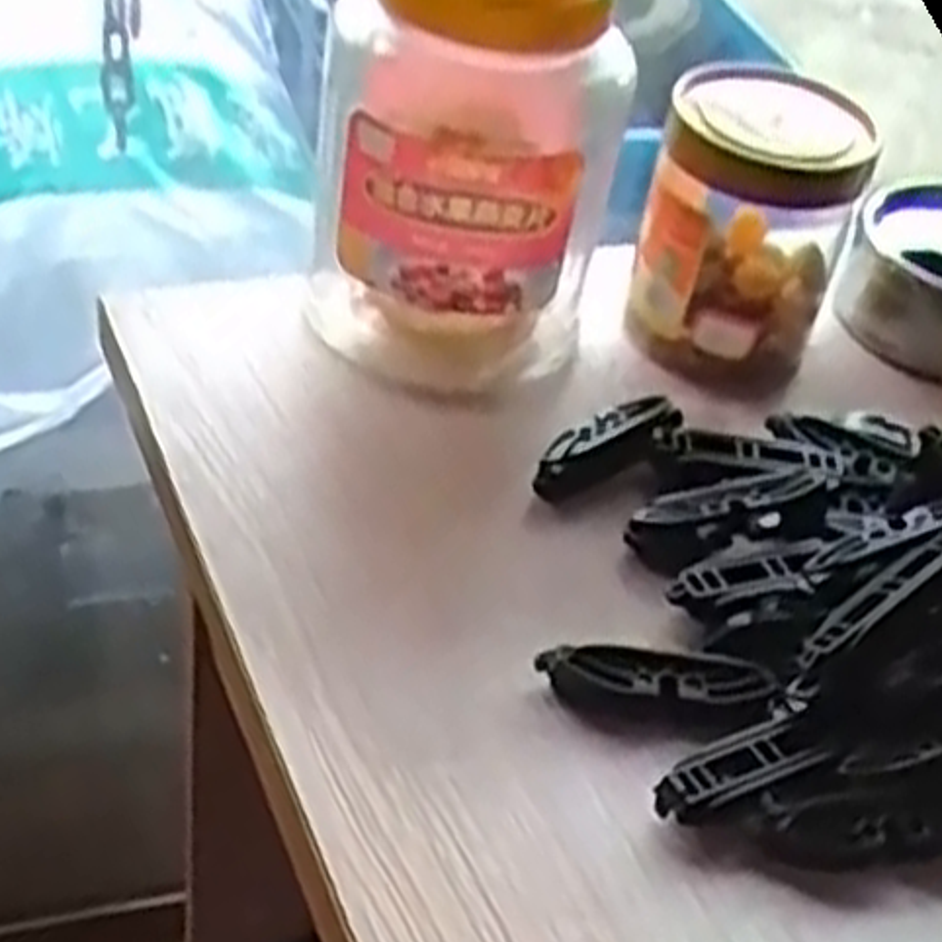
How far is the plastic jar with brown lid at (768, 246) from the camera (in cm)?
61.9
